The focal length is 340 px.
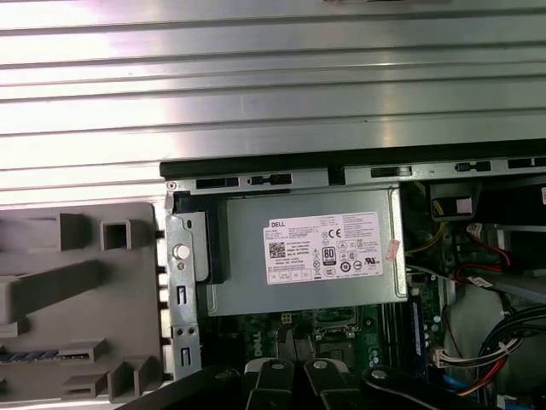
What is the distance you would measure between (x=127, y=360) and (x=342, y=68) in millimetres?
408

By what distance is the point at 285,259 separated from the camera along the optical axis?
226 millimetres

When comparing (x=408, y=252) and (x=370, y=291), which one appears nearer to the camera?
(x=370, y=291)

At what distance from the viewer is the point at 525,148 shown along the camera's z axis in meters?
0.220

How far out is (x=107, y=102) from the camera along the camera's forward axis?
38.7 centimetres

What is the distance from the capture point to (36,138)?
1.259 feet

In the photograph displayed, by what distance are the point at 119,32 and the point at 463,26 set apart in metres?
0.404

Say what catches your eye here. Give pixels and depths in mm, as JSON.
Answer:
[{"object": "grey holder", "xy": [78, 291], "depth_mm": 335}]

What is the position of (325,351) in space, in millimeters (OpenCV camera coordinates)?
(58, 153, 363)

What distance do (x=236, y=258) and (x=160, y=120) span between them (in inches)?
9.28

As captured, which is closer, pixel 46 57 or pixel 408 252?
pixel 408 252

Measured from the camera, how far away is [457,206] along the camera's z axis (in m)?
0.236

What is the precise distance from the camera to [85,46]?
38.8cm

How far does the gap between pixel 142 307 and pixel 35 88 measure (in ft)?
0.918

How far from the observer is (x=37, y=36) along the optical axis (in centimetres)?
38.7

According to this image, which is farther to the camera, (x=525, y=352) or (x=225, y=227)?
(x=525, y=352)

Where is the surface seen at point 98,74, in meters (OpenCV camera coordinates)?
(-0.201, -0.156, 0.387)

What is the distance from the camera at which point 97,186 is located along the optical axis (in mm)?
384
